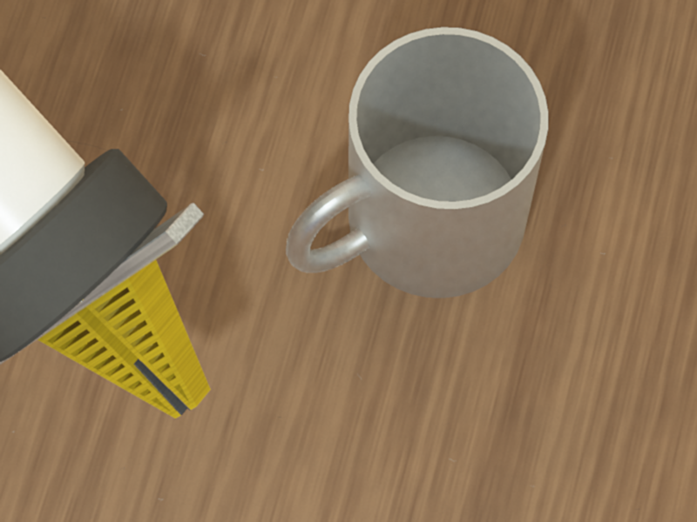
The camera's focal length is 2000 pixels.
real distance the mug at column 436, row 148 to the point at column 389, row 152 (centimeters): 2.1
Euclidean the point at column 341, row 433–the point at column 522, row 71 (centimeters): 17.4
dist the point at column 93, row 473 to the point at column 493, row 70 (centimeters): 23.8
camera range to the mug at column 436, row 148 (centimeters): 89.2
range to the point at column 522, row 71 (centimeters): 79.8
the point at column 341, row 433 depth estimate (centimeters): 85.1
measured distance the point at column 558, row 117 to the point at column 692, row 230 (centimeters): 7.9
